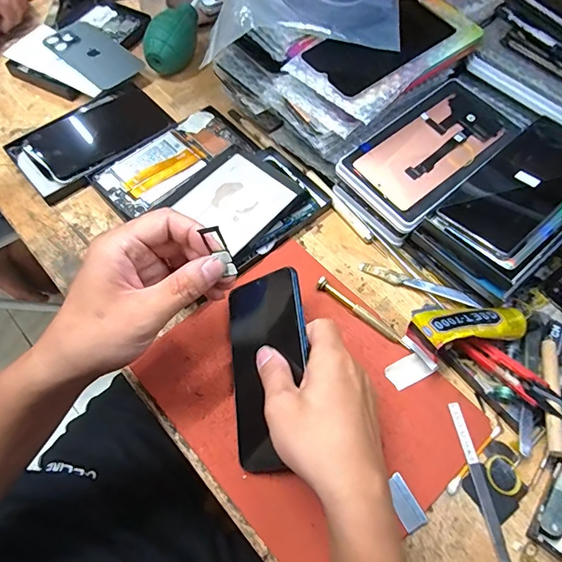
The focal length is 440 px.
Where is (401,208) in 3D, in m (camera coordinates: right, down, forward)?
(0.115, -0.069, 0.417)

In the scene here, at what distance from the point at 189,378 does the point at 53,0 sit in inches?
22.75

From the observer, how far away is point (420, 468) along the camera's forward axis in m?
0.352

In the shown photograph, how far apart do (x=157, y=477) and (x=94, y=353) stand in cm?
29.6

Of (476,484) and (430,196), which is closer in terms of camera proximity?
(476,484)

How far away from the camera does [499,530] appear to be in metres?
0.336

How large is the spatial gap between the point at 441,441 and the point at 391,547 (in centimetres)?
13.2

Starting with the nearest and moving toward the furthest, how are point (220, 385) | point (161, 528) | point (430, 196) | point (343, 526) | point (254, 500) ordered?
point (343, 526) → point (254, 500) → point (220, 385) → point (430, 196) → point (161, 528)

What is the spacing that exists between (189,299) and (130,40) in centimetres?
46.8

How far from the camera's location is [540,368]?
0.385 meters

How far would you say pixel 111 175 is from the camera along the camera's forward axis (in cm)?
46.5

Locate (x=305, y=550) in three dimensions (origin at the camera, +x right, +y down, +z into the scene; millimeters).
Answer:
(19, 202, 325)

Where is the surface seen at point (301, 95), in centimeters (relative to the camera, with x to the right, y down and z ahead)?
(2.0, -17.8, 42.3)

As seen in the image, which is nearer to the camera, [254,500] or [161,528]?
[254,500]

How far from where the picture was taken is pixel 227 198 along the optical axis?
0.455 m

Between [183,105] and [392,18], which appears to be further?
[183,105]

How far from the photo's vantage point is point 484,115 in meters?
0.459

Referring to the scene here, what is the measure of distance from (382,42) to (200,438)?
15.10 inches

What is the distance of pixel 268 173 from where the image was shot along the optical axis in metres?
0.474

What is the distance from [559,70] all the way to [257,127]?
1.015 feet

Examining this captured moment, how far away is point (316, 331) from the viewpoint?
33.5 centimetres

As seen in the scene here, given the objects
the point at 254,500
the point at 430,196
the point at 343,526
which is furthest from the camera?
the point at 430,196

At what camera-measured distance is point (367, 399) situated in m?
0.304
